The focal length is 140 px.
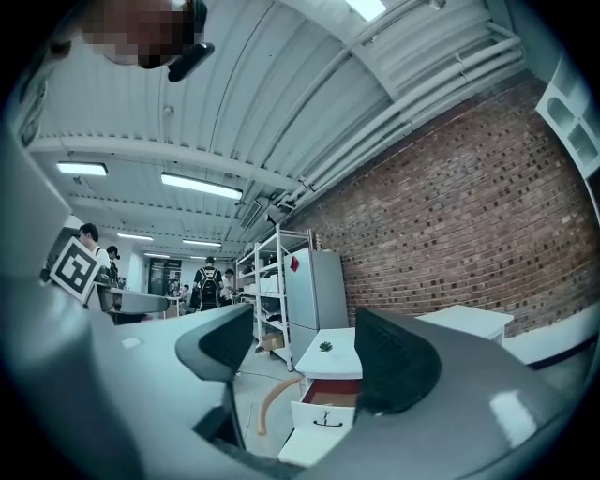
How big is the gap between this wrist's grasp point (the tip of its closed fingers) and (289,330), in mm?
1777

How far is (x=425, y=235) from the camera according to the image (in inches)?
39.96

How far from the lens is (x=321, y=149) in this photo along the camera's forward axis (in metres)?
1.744

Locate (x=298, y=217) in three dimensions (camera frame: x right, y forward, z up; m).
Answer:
(-0.073, 2.628, 0.378)

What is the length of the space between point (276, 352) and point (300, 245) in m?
1.667

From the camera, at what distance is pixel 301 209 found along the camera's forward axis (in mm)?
2574

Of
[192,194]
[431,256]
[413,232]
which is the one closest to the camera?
[431,256]

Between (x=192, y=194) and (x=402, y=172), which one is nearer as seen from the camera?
(x=402, y=172)

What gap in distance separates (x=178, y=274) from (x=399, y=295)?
6131mm

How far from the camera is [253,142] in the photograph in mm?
1510

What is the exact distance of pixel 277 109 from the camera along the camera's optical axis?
1.176 metres

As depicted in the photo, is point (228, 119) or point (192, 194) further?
point (192, 194)

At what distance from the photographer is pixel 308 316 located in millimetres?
1276

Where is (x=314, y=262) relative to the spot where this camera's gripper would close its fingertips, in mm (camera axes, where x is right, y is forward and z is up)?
(129, 1312, -208)

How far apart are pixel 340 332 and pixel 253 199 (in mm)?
2591

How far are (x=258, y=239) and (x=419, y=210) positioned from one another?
3.731 m

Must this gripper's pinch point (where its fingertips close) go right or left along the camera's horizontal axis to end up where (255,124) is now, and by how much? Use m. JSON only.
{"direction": "left", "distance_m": 0.517}

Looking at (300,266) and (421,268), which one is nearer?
(421,268)

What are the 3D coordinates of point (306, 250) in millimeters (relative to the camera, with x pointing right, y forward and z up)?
(36, 1434, -138)

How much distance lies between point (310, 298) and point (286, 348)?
79.8cm

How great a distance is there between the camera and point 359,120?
132.4 cm

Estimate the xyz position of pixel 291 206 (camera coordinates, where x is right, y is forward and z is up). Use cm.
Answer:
(-19.6, 239.3, 52.4)

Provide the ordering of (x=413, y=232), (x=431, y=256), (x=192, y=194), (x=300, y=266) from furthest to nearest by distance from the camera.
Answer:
1. (x=192, y=194)
2. (x=300, y=266)
3. (x=413, y=232)
4. (x=431, y=256)

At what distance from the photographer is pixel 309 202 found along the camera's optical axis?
2.374 m

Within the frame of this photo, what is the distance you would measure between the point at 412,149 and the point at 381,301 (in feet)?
5.247

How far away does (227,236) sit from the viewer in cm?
417.6

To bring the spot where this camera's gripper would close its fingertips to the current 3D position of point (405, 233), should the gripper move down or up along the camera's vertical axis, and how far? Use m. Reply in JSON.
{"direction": "up", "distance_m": 0.084}
